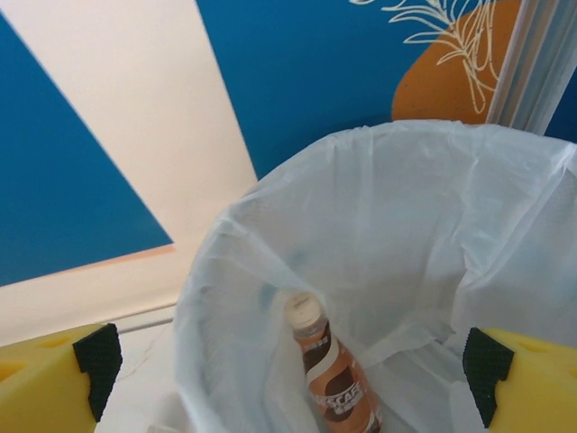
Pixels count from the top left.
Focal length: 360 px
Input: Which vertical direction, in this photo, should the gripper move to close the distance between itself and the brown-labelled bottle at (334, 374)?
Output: down
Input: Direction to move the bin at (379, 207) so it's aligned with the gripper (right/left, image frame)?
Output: left
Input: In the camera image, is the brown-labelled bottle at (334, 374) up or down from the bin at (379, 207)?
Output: down
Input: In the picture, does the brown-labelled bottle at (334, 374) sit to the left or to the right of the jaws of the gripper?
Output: right
